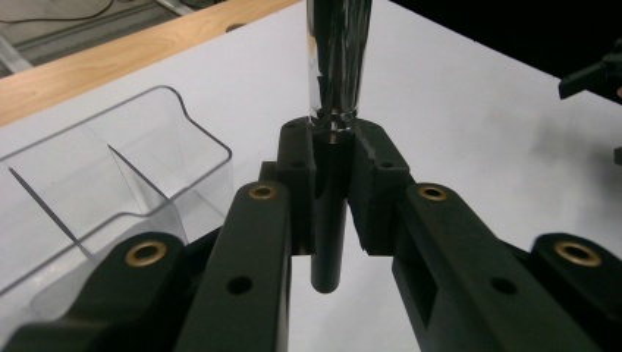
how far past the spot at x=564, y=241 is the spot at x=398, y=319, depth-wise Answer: 0.158 m
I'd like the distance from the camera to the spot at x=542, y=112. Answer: 0.412 m
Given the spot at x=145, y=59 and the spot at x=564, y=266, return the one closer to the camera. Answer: The spot at x=564, y=266
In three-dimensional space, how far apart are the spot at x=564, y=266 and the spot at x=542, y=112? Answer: 0.445 m
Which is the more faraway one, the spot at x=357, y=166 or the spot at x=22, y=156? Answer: The spot at x=22, y=156
